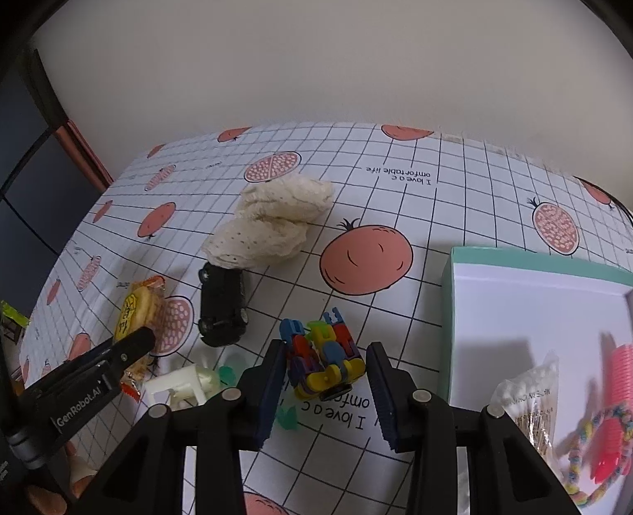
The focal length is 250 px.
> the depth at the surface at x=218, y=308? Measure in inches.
6.3 in
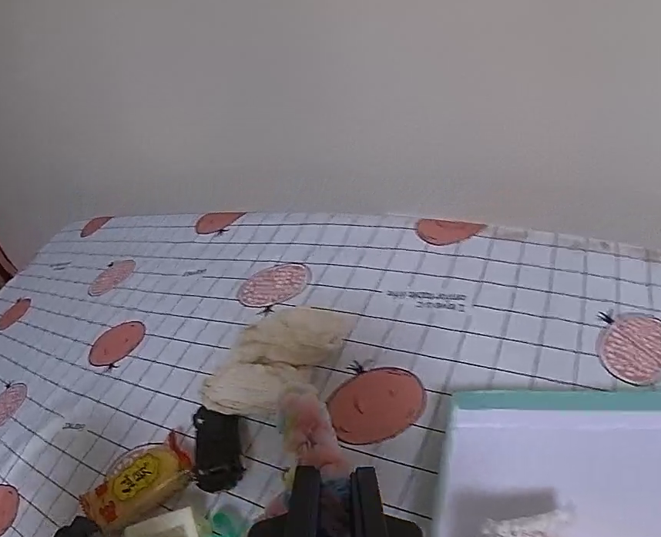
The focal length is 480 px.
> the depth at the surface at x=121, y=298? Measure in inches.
20.5 in
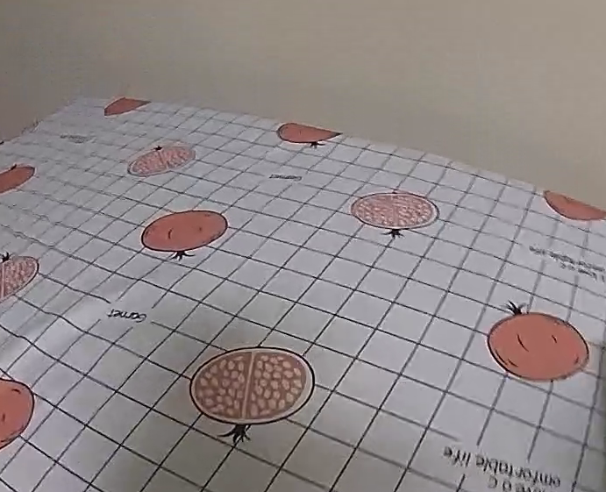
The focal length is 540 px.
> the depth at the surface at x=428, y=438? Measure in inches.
10.6 in
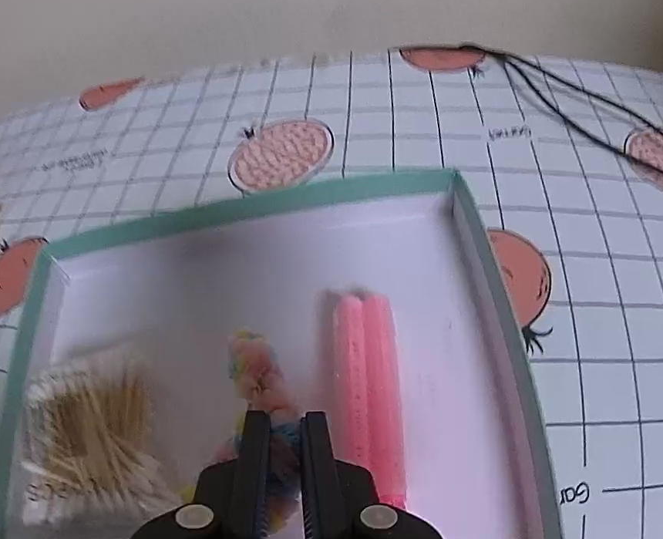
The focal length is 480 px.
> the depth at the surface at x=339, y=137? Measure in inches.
11.5 in
